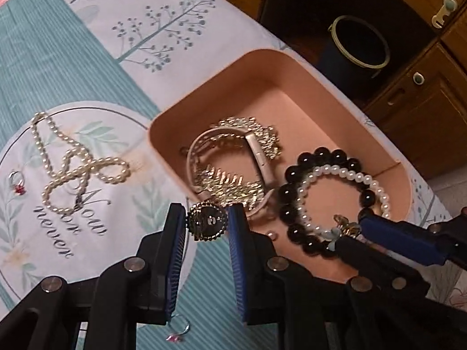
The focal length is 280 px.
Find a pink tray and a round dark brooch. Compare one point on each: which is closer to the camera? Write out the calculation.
Pink tray: at (262, 55), depth ≈ 21.2 cm
Round dark brooch: at (207, 221), depth ≈ 12.6 cm
Compare the depths: 12.6 < 21.2
Closer: round dark brooch
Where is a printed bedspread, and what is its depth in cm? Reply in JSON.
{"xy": [3, 64], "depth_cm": 25.2}
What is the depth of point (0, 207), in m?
0.197
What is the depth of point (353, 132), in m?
0.199
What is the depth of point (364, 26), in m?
0.877
